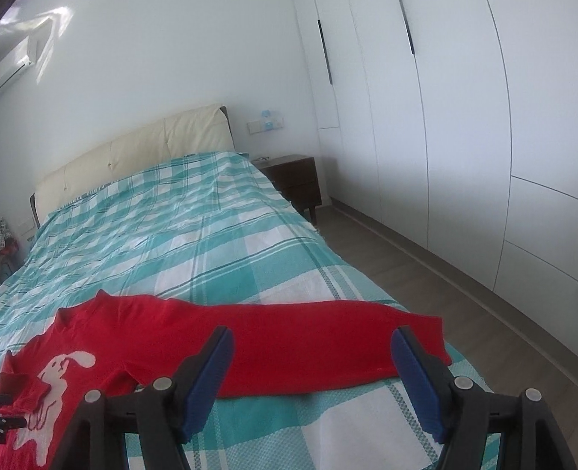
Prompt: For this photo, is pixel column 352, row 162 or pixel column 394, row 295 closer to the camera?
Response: pixel column 394, row 295

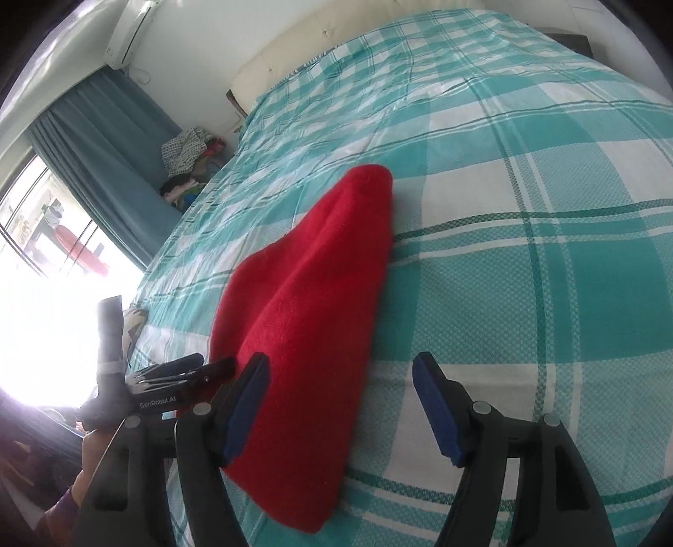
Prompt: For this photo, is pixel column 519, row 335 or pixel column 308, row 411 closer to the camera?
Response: pixel column 519, row 335

